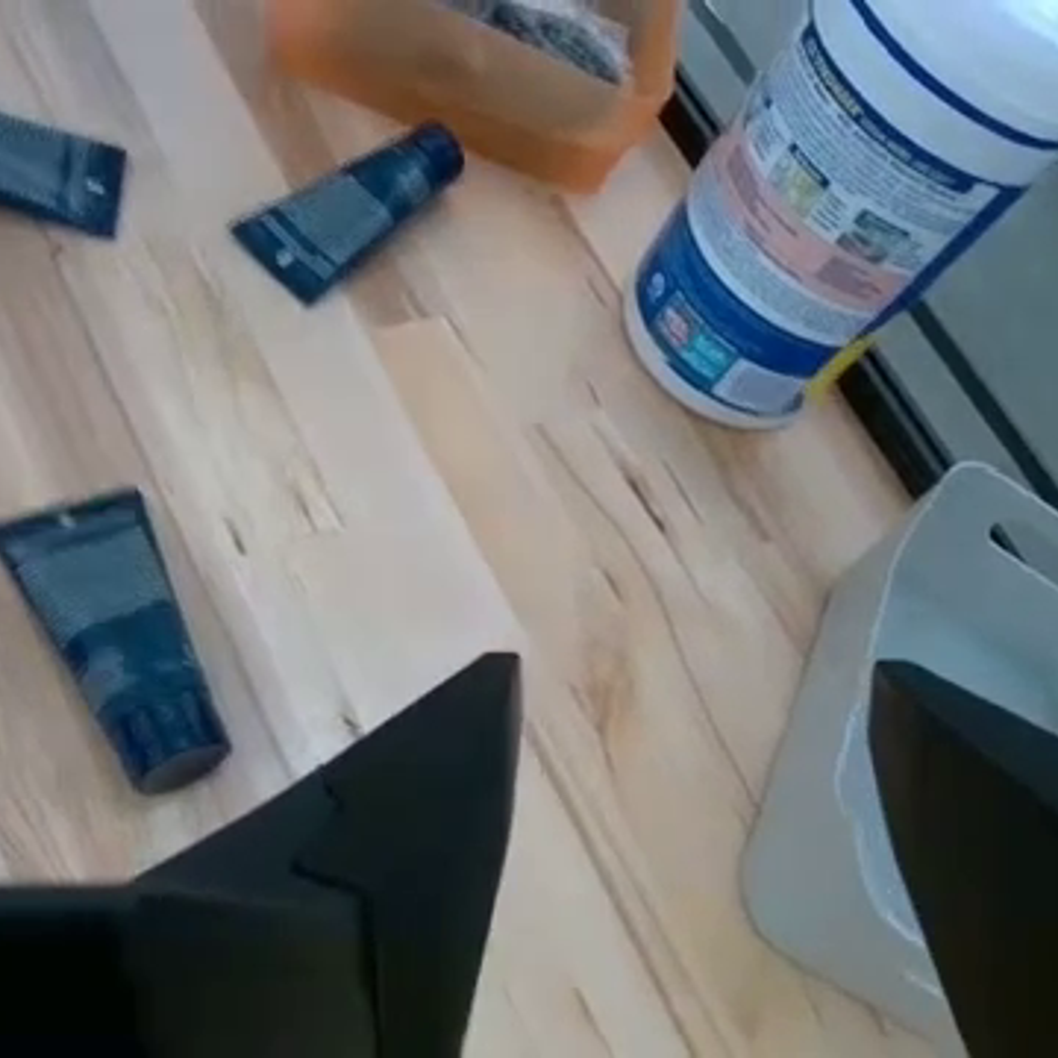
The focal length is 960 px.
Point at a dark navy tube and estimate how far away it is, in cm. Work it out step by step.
Location: (321, 230)
Opposite edges: (337, 173), (376, 248)
Size in pixels = √((376 - 337)² + (248 - 173)²) = 85 px
Actual size ≈ 3.7 cm
Depth = focal length × actual size / size in pixels = 960 × 3.7 / 85 = 41.8 cm
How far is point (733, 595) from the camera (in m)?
0.410
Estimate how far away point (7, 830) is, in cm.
26.6
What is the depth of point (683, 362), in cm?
42.5
